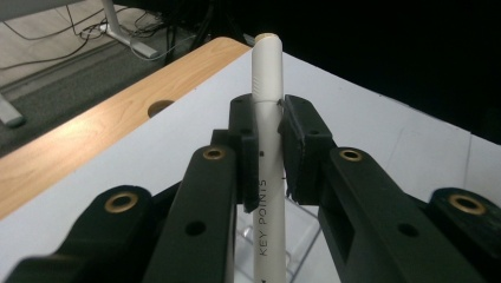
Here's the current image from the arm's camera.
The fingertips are 182 millimeters off the work surface.
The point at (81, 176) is 0 millimeters above the work surface.
